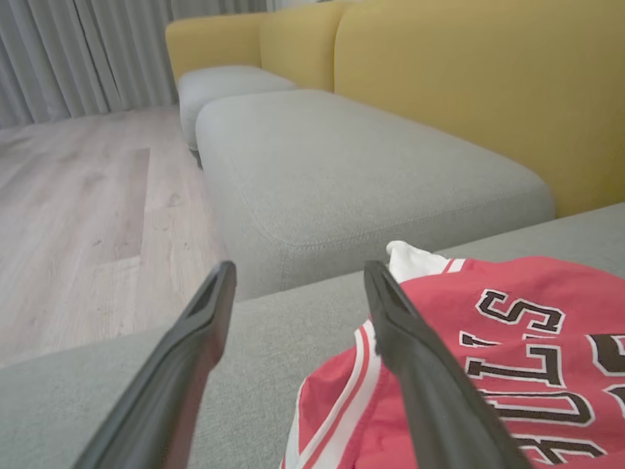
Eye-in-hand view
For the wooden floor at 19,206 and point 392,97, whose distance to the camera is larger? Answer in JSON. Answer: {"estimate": "wooden floor at 19,206"}
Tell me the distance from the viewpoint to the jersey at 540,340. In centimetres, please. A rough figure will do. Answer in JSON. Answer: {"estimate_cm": 22}
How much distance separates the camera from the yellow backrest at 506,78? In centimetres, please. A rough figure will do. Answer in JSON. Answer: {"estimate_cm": 70}
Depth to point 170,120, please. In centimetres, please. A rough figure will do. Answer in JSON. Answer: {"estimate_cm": 253}
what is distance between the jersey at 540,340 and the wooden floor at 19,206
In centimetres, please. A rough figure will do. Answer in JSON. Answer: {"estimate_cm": 185}
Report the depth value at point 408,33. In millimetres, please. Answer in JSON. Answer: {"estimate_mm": 965}
